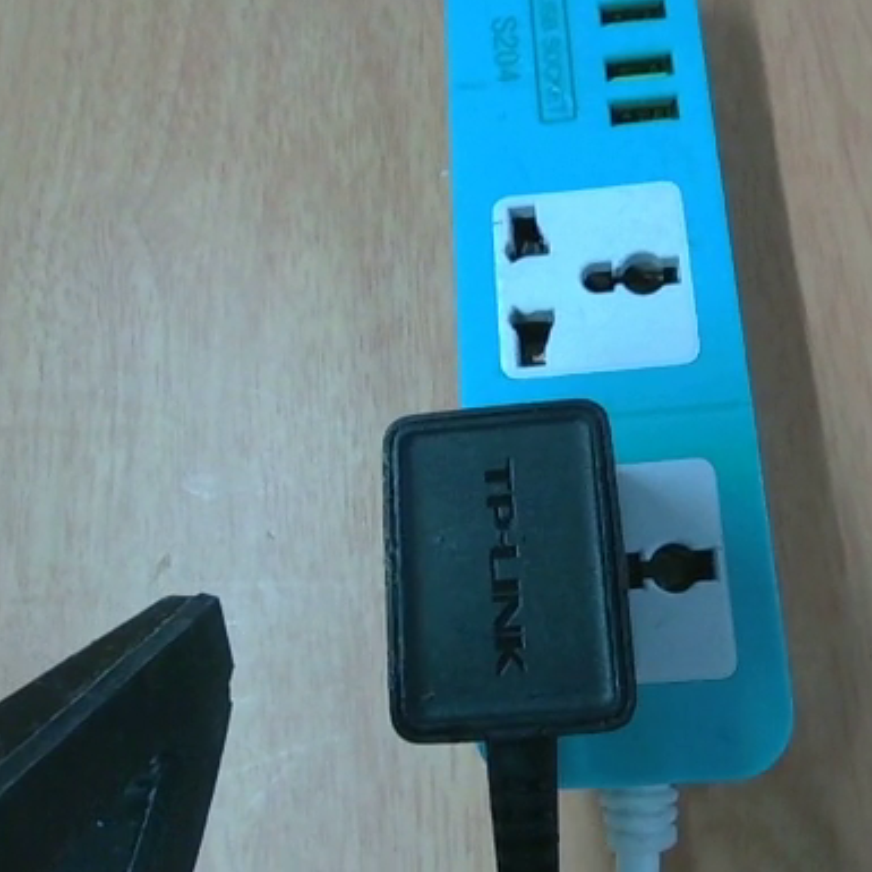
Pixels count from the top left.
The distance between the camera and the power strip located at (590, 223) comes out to 15.8 centimeters.
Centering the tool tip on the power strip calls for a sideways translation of 0.6 centimeters to the right.
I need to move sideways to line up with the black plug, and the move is 0.4 centimeters to the left.
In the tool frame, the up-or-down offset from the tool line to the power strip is 2.0 centimeters up.
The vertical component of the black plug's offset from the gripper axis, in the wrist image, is 0.3 centimeters up.
